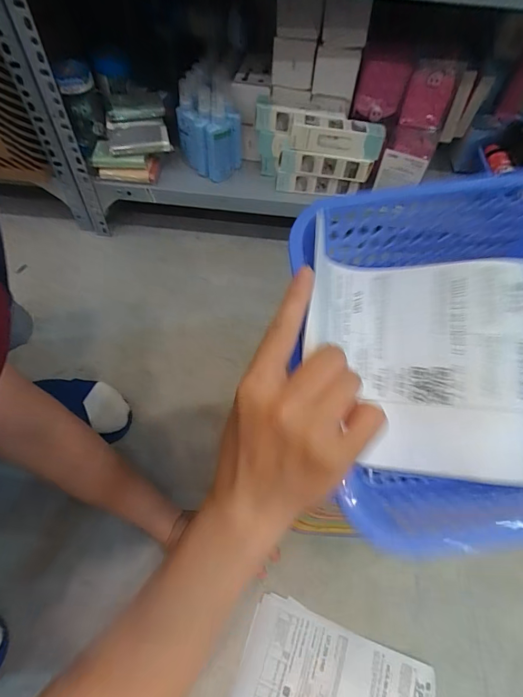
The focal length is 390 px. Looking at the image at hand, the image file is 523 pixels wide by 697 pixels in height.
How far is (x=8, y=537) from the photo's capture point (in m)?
0.499

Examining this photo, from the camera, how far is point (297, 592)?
1.605ft

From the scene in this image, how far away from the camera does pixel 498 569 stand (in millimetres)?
508

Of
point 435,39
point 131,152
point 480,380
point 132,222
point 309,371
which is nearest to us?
point 309,371

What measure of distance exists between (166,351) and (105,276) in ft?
0.720

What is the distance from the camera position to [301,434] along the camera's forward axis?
0.194 m

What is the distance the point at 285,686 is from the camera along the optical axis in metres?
0.436

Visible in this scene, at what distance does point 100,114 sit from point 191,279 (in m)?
0.314

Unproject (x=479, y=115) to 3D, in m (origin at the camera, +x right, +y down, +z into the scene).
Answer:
(0.396, -0.424, 0.711)

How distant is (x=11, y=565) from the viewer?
1.595 ft

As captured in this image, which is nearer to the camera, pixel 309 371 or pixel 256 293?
pixel 309 371

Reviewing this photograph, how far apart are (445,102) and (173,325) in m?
0.578

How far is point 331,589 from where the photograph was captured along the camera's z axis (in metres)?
0.496

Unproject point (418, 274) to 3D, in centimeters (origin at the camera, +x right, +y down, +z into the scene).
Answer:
(11.9, -5.5, 29.5)

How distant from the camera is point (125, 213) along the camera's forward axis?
831 millimetres

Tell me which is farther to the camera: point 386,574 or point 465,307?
point 386,574

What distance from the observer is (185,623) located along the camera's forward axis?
0.202 meters

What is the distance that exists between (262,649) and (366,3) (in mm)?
795

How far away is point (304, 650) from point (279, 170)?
0.703 m

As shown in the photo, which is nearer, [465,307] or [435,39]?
[465,307]

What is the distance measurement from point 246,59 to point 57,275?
51.0cm

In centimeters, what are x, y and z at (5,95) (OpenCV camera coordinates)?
(-37.3, -36.9, 57.1)

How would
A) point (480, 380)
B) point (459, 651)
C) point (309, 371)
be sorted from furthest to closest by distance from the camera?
point (459, 651) > point (480, 380) > point (309, 371)
